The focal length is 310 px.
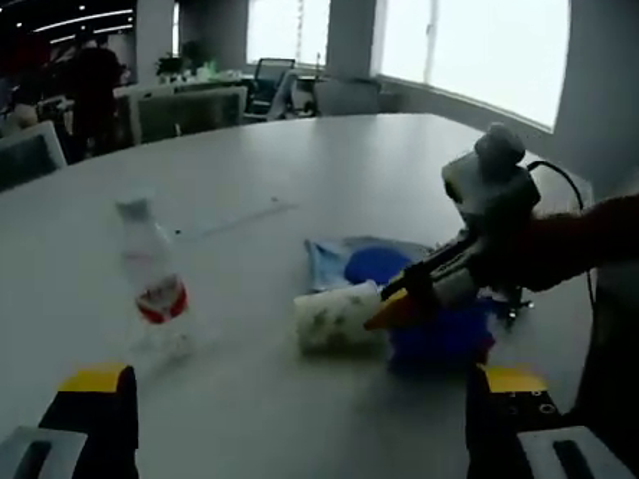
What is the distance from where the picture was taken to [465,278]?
0.227 m

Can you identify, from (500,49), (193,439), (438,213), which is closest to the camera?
(193,439)

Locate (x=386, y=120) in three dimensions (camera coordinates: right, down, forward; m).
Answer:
(0.264, -0.467, 1.117)

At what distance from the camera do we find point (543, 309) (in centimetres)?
34.5

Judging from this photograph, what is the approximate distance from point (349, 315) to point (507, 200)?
18.2cm

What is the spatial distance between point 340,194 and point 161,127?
964 millimetres

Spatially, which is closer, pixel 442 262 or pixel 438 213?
pixel 442 262

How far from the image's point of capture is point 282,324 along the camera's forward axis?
0.336m

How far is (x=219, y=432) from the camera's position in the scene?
22.6cm

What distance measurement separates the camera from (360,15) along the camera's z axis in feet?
8.437

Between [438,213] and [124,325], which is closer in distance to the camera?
[124,325]

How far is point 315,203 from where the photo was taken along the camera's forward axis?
55.7cm

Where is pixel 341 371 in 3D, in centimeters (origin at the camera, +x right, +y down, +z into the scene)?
(2.2, 13.4, 28.9)

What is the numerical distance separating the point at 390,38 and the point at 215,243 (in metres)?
3.109

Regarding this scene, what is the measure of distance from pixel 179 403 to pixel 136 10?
20.202ft

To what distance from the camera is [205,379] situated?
10.68 inches

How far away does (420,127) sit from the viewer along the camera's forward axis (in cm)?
107.6

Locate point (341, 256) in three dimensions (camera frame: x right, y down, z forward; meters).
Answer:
(0.030, 0.024, 0.420)

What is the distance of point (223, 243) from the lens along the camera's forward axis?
1.473ft

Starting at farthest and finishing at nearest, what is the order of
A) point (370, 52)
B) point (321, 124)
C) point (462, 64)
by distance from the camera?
point (370, 52)
point (462, 64)
point (321, 124)

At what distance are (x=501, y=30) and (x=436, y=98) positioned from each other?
90.0 centimetres

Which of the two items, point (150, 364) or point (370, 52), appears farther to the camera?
point (370, 52)

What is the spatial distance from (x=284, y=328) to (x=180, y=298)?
4.98 inches
